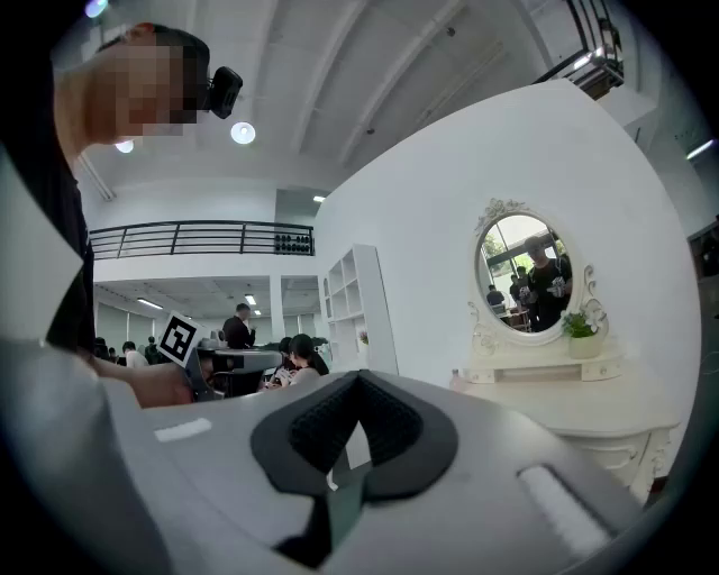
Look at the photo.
what is distance of pixel column 402, row 131 to the camera
(Unit: m) Format: JSON
Answer: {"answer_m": 3.61}
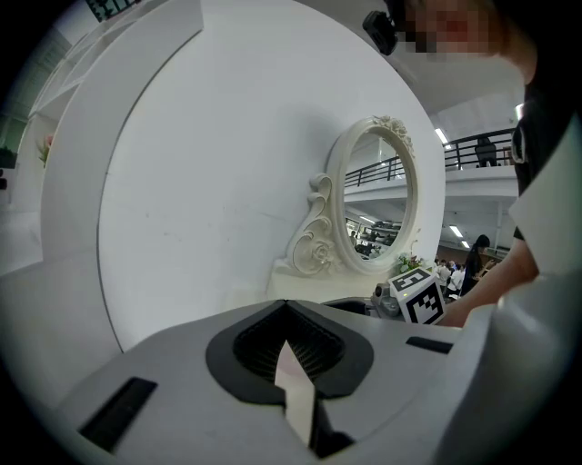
what is distance of pixel column 391, row 273 to the camera
(Unit: m) Format: JSON
Answer: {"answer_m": 0.52}
